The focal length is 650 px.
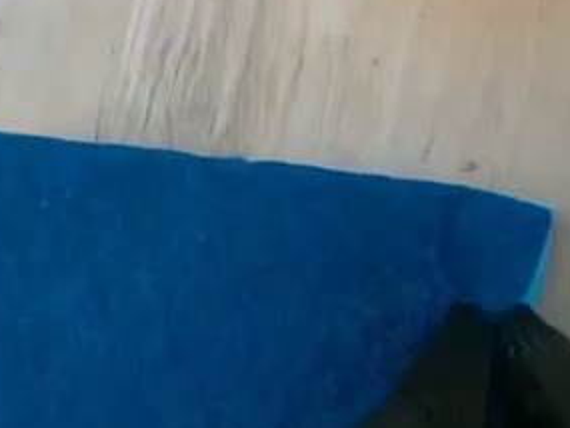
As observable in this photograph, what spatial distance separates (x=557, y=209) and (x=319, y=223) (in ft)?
0.12

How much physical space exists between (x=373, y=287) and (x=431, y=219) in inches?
0.54

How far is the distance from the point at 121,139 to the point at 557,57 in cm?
7.5

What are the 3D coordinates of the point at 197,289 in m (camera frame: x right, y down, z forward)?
(-0.013, 0.012, 0.107)

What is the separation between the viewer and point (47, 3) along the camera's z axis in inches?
4.99

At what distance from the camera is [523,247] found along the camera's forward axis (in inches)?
3.64

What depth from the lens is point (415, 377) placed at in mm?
76

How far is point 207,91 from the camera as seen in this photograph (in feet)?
0.38

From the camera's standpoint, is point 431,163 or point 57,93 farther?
point 57,93

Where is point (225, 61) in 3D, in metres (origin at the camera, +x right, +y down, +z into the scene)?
(-0.009, -0.026, 0.114)

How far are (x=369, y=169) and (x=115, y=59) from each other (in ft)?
0.16

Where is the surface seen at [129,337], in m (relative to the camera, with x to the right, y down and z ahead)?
(-0.024, 0.019, 0.109)

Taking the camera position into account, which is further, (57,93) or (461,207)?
(57,93)

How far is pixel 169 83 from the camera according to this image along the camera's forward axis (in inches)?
4.62

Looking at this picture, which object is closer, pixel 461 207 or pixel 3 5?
pixel 461 207

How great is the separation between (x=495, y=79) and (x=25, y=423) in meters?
0.09

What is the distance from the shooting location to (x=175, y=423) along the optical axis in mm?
106

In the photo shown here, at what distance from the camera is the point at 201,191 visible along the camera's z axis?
107 mm

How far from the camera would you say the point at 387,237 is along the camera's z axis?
99mm

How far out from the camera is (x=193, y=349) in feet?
0.35

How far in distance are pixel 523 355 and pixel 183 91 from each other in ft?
0.23
